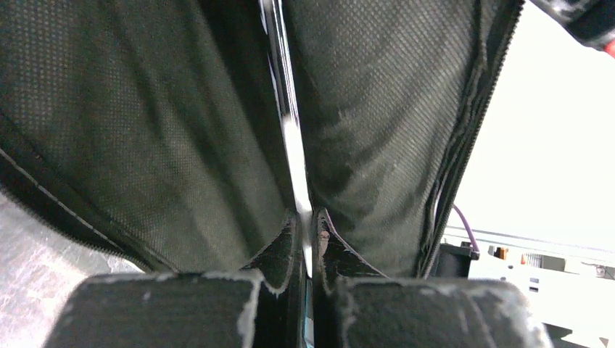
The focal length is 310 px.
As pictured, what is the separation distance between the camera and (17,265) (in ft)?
0.504

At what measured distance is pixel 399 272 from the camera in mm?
187

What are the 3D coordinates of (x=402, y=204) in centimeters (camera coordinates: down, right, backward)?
(1.5, 4.5, -15.8)

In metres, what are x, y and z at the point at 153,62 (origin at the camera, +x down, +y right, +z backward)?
(-0.055, -0.078, -0.152)

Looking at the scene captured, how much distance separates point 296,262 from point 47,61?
0.405 feet

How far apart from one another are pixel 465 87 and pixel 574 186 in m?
0.623

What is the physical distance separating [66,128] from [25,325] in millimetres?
109

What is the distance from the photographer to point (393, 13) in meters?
0.107

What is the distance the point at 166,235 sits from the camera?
17.4cm

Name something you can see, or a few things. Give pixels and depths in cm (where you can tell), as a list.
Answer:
- racquet (289, 123)
- open bag (145, 130): 15.5 cm

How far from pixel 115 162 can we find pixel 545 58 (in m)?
0.570

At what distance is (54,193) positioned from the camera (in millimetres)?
127

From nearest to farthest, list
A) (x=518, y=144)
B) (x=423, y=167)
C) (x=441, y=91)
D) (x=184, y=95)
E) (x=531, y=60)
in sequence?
(x=441, y=91)
(x=423, y=167)
(x=184, y=95)
(x=531, y=60)
(x=518, y=144)

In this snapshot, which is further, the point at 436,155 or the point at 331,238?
the point at 436,155

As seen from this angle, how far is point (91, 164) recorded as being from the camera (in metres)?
0.138

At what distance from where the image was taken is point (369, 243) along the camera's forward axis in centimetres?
17.6

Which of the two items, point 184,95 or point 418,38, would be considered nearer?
point 418,38

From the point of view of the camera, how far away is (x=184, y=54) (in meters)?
0.160
